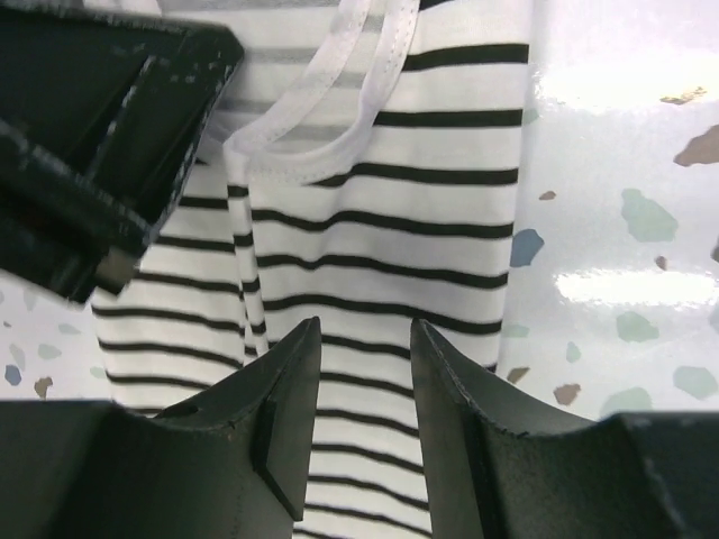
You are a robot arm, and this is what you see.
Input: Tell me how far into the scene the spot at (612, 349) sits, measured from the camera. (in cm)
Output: 16.6 centimetres.
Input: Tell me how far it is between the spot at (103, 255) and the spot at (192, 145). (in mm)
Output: 49 millimetres.
